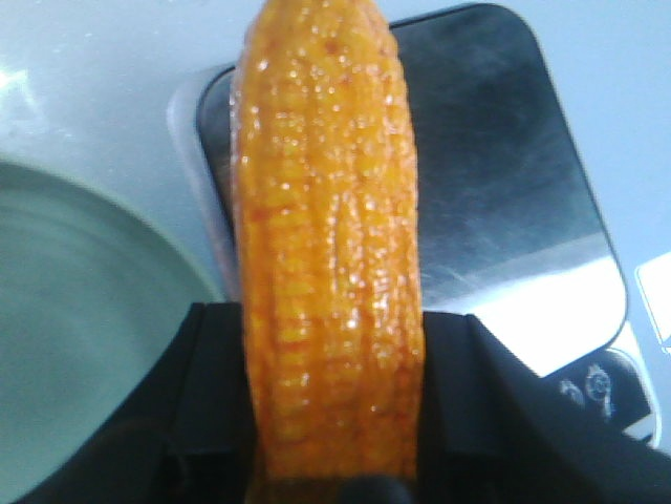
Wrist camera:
Quick one: point column 372, row 213 nearer the lens than point column 486, row 316? Yes.
Is point column 159, row 292 nearer than 7.2 cm to the camera or not? No.
In this image, which is closer: point column 567, row 67 or the corn located at column 330, row 272? The corn located at column 330, row 272.
How much deeper does point column 604, row 240 sit in the image than point column 372, row 175? 10.8 cm.
Not the pixel distance, the real one: how far is the corn located at column 330, row 272 from point column 486, row 316? 11.2 cm.
What's the z-distance of point column 549, row 238 from the camera? 19.3 cm.
What's the distance between point column 372, row 213 and point column 372, row 175? 0.7 cm.
Work out how far point column 567, row 67 is from point column 159, row 292. 21.5 cm.
